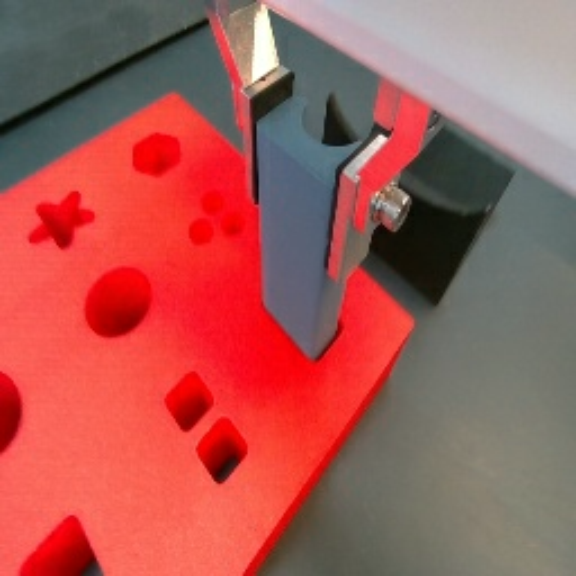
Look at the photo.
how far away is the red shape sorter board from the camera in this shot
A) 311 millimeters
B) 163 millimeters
B)

